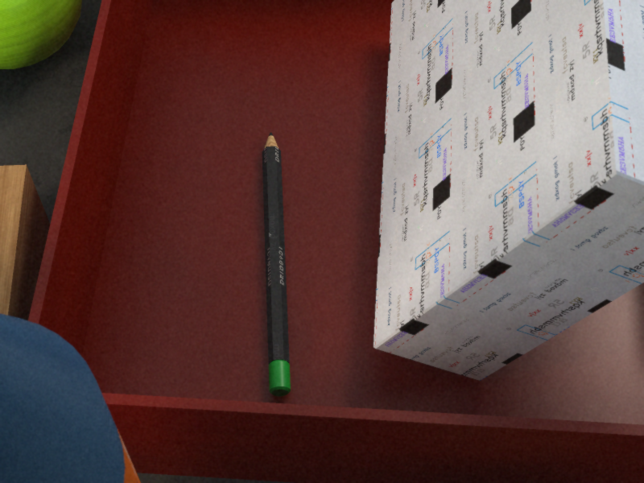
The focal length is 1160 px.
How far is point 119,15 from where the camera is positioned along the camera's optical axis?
1.894 feet

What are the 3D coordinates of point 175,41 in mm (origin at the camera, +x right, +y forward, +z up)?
(-81, 639, 110)

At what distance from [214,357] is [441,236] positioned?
0.416 ft

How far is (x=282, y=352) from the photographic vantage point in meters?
0.527

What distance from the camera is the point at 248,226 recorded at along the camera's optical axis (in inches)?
22.61

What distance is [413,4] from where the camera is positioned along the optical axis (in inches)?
23.10

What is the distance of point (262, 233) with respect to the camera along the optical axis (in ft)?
1.877

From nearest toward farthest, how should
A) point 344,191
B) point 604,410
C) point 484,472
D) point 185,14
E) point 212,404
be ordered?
point 212,404
point 484,472
point 604,410
point 344,191
point 185,14

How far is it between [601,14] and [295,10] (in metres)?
0.260

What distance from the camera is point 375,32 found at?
64.0cm

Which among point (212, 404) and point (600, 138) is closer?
point (600, 138)

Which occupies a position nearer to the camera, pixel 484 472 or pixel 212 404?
pixel 212 404

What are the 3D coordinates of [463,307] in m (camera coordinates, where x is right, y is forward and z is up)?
(0.057, 0.470, -0.027)

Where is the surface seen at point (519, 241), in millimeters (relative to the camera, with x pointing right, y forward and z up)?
(73, 425, 0)

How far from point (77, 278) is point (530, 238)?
0.698 feet

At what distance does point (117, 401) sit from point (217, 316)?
0.108 metres

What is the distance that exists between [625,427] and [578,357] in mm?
97

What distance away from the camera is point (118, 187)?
58.8cm

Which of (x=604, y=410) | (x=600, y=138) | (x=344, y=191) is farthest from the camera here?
(x=344, y=191)

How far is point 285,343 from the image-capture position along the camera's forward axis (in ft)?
1.744

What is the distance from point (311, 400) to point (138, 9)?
0.777 ft

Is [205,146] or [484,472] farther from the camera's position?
[205,146]

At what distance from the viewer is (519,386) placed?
526mm
